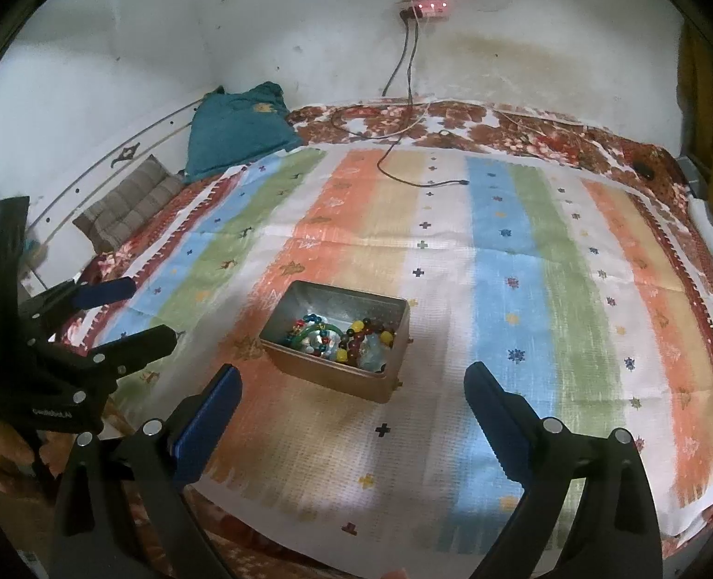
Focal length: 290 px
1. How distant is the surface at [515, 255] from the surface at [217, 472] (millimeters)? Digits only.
488
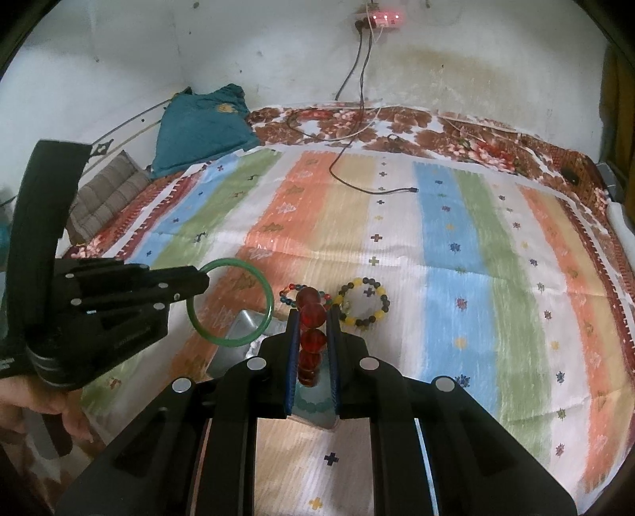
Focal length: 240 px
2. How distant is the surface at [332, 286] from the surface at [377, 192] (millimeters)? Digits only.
255
